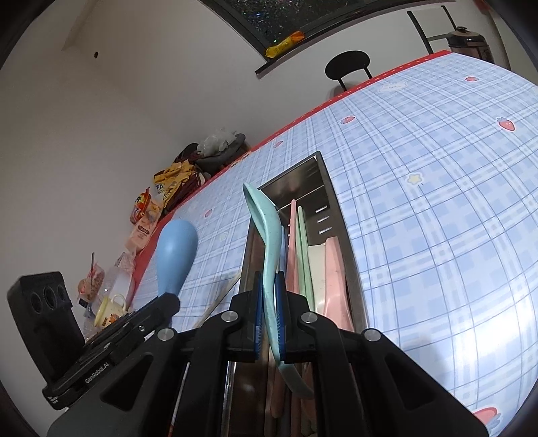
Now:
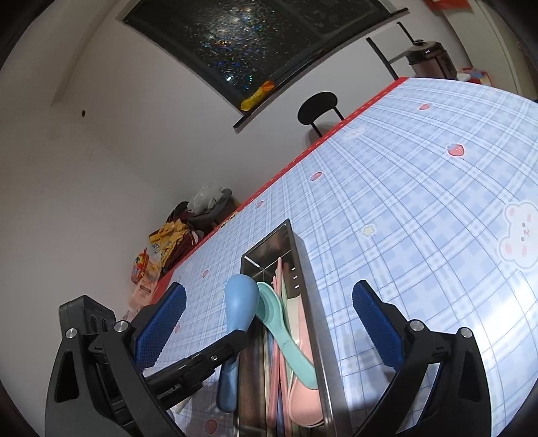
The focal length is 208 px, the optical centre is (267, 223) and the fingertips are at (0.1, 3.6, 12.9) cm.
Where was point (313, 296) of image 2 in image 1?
[345, 244]
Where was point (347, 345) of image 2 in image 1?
[387, 314]
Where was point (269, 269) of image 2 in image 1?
[284, 210]
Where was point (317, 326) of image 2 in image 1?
[350, 283]
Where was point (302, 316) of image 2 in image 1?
[330, 268]
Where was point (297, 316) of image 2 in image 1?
[322, 269]
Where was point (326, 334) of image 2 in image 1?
[359, 297]
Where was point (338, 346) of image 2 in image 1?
[374, 315]
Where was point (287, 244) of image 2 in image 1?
[312, 181]
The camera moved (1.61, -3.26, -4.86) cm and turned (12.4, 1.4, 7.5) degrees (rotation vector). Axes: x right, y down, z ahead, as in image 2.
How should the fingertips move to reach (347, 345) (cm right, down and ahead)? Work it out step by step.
Same point in image 1: (387, 314)
Lens distortion: too large to triangulate
Depth ~ 14.7 cm
Right of the camera ~ 6.9 cm
Down from the camera ~ 10.5 cm
Offset = (right, down, depth) - fingertips = (6.9, 10.5, 14.7) - (0.1, 3.6, 12.9) = (6.8, 6.9, 1.8) cm
Between the fingers? no
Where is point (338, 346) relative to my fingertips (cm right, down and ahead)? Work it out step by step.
Same point in image 1: (374, 315)
Lens distortion: too large to triangulate
Depth ~ 15.2 cm
Right of the camera ~ 6.3 cm
Down from the camera ~ 10.9 cm
Offset = (right, down, depth) - fingertips = (6.3, 10.9, 15.2) - (0.1, 3.6, 12.9) = (6.2, 7.3, 2.3) cm
Between the fingers? no
